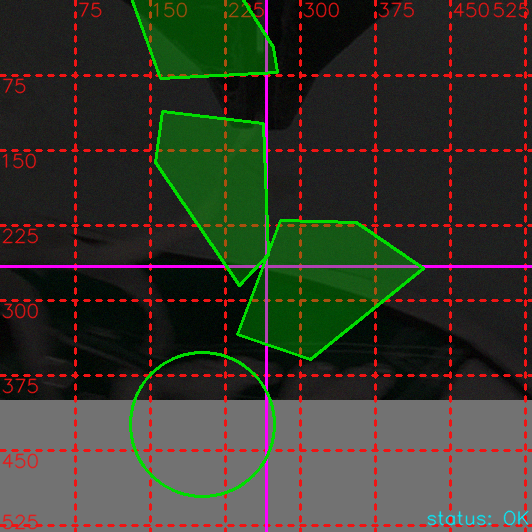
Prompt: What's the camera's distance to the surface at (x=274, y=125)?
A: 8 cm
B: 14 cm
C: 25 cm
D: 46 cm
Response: B

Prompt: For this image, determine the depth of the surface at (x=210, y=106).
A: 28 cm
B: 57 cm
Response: A

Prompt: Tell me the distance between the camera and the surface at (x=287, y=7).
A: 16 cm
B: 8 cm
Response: B

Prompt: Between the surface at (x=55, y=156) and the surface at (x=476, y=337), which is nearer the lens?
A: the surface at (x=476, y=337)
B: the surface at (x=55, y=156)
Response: A

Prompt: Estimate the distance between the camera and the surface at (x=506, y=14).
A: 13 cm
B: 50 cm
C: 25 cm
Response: C

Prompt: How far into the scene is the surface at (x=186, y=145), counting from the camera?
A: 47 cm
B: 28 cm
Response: B

